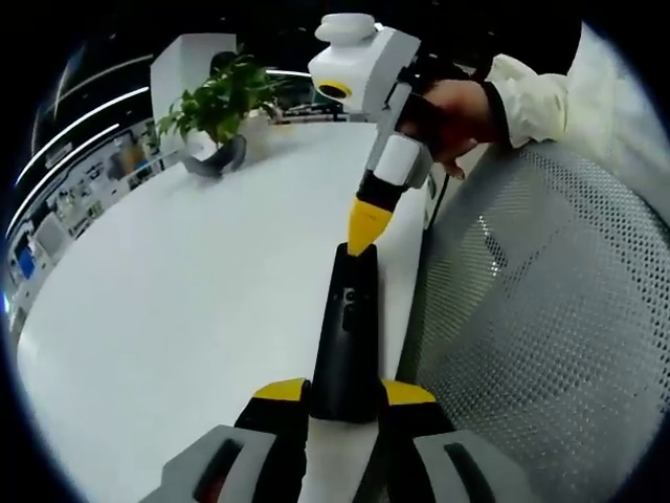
Query: How far from the camera would you say the black remote @ (350, 335) is?
[A] 5 in
[B] 8 in
Result: [A]
Query: How far from the camera would you say the potted plant @ (219, 101) is?
[A] 14 in
[B] 28 in
Result: [A]
Query: How far from the camera would you say the white table @ (178, 305) is?
[A] 7 in
[B] 11 in
Result: [A]
Query: How far from the camera would you say the point at (267, 312) is?
[A] 7 in
[B] 4 in
Result: [A]
Query: How far from the camera would you say the point at (322, 272) is?
[A] 19 in
[B] 8 in
[C] 12 in
[D] 5 in
Result: [B]
Query: How far from the camera would you say the point at (313, 152) is?
[A] 21 in
[B] 11 in
Result: [A]
